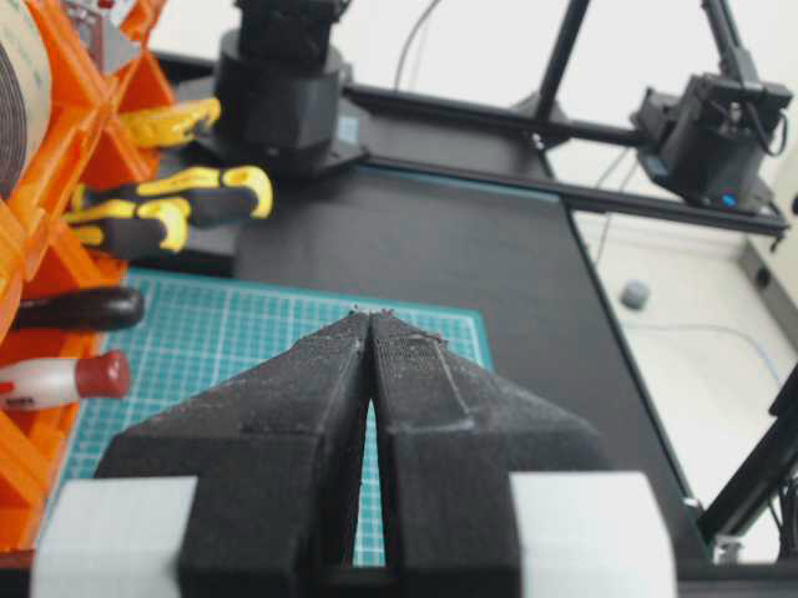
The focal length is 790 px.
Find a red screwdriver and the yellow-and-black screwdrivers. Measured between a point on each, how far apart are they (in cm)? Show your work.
Red screwdriver: pixel (56, 380), depth ≈ 29.5 cm
Yellow-and-black screwdrivers: pixel (168, 206), depth ≈ 37.0 cm
Difference in the image plane ≈ 7.7 cm
Depth difference = 37.0 - 29.5 = 7.5 cm
Total distance = √(difference in the image plane² + depth difference²) = √(7.7² + 7.5²) = 10.7 cm
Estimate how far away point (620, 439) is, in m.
0.558
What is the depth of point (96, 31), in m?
0.308
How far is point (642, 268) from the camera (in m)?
2.041
